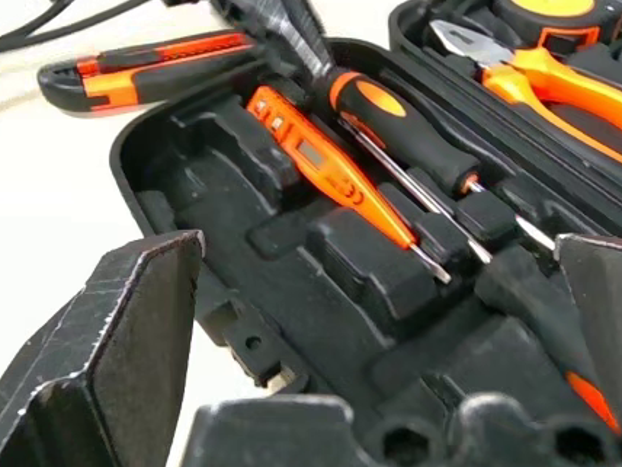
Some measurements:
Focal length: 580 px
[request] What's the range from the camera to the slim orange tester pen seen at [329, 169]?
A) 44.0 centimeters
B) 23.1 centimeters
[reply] B
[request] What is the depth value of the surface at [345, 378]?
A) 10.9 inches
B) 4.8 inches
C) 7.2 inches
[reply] C
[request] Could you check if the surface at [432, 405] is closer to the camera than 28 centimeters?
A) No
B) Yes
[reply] B
